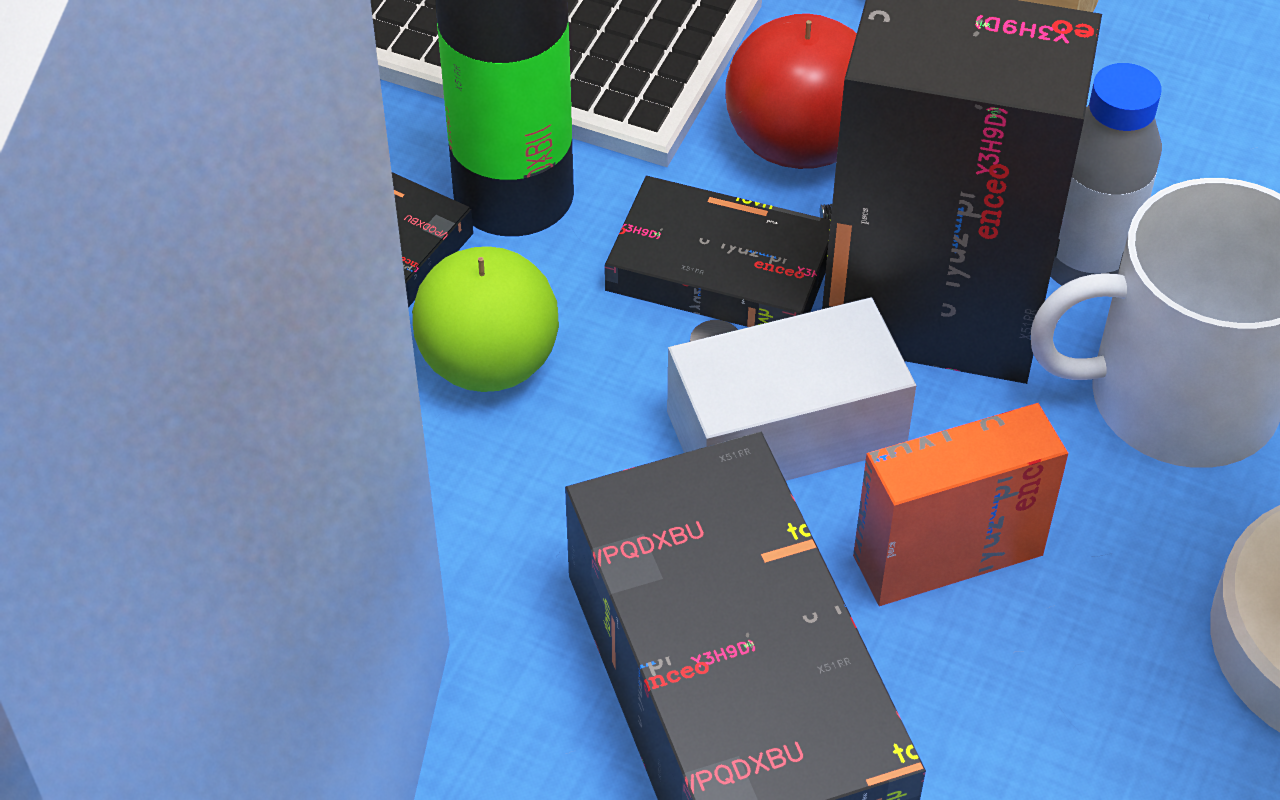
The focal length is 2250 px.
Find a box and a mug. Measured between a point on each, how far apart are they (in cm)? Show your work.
Box: at (958, 503), depth ≈ 92.6 cm
Mug: at (1173, 352), depth ≈ 96.3 cm
Gap across the image ≈ 11.6 cm
Depth gap = 96.3 - 92.6 = 3.7 cm
Distance = √(gap across the image² + depth gap²) = √(11.6² + 3.7²) = 12.2 cm
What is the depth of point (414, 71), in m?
1.155
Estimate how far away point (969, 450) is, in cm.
92.6
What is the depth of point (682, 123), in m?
1.133
